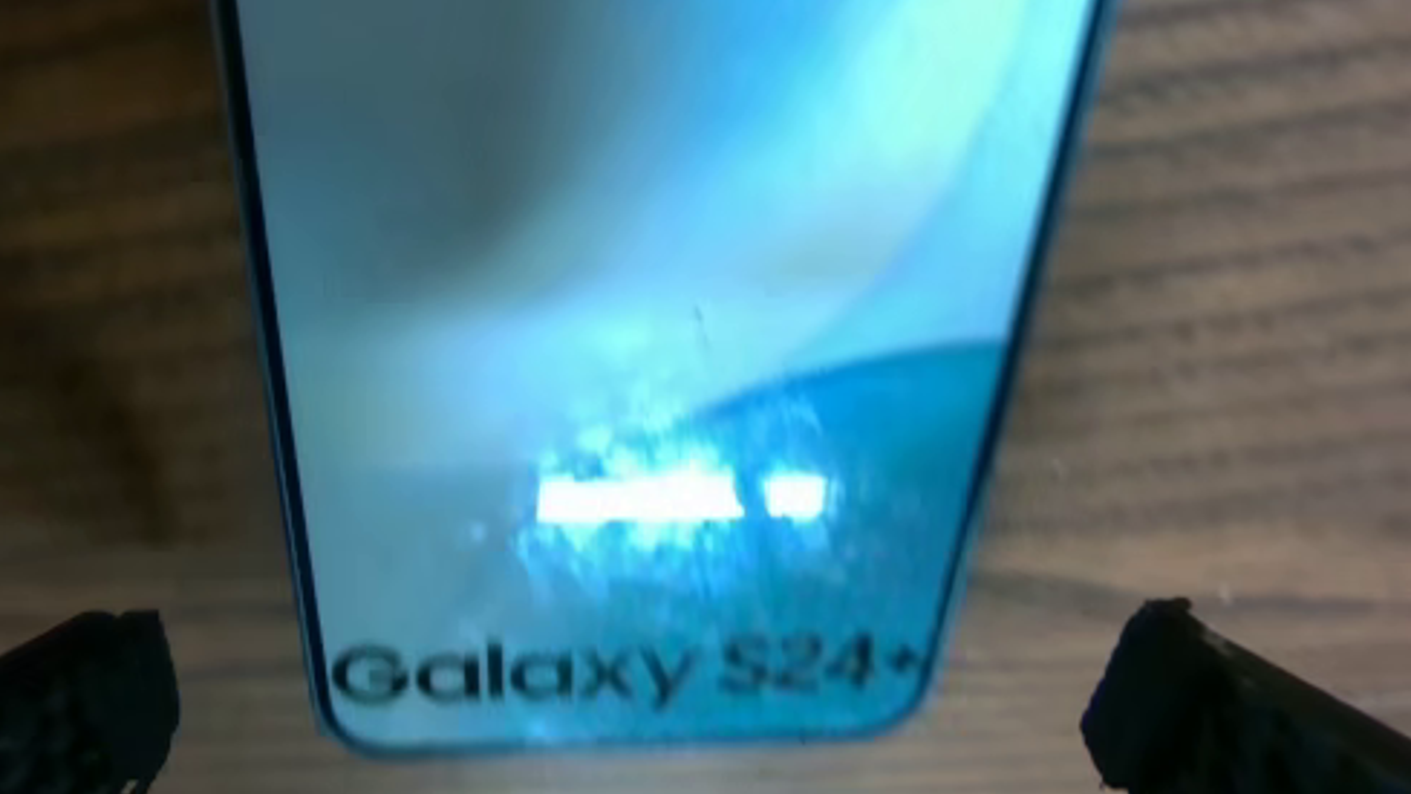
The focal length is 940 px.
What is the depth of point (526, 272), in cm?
8.4
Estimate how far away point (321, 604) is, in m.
0.102
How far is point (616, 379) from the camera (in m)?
0.090
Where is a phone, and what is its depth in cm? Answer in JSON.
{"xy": [659, 59], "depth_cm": 7.6}
